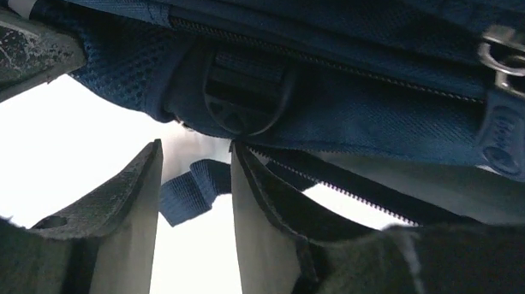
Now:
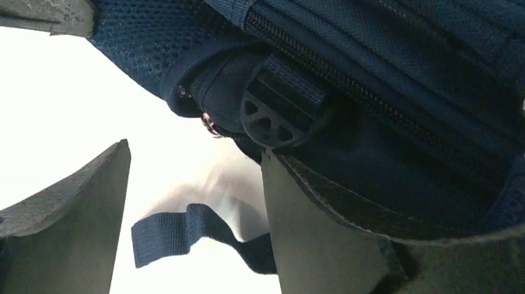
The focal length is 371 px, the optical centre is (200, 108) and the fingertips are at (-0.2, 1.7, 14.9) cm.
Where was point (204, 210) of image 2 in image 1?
[207, 167]
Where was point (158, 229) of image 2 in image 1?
[174, 196]
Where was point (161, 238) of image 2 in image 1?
[182, 203]
